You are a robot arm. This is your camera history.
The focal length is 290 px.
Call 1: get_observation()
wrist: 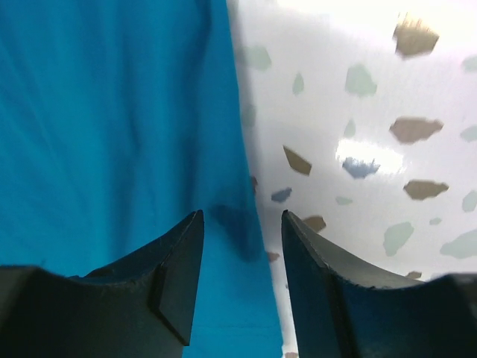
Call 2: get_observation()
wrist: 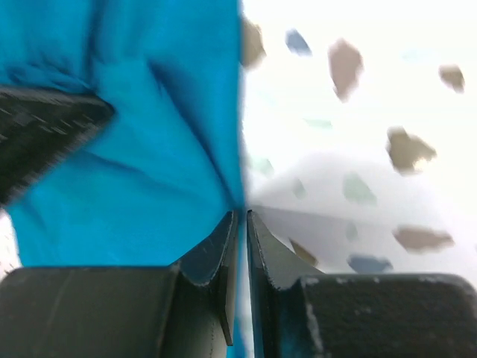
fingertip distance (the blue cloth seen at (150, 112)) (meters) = 0.07
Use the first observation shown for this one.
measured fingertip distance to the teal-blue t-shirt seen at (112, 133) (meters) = 0.08
